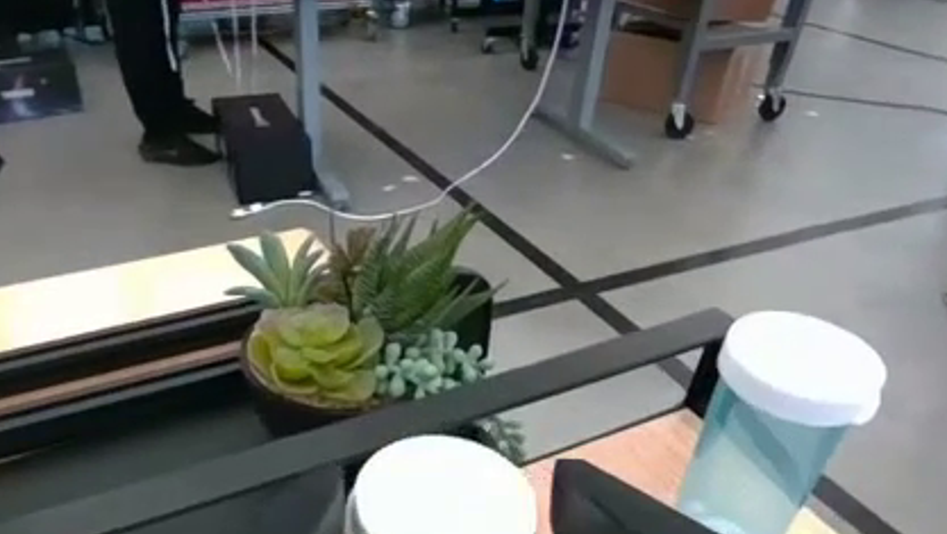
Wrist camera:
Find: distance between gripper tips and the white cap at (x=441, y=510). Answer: 12 millimeters
